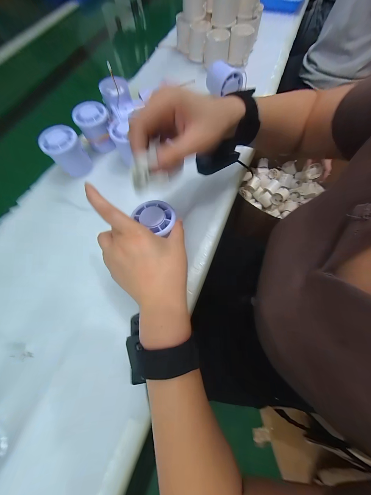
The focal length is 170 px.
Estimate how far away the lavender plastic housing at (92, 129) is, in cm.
30.5
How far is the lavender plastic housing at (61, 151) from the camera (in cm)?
29.2
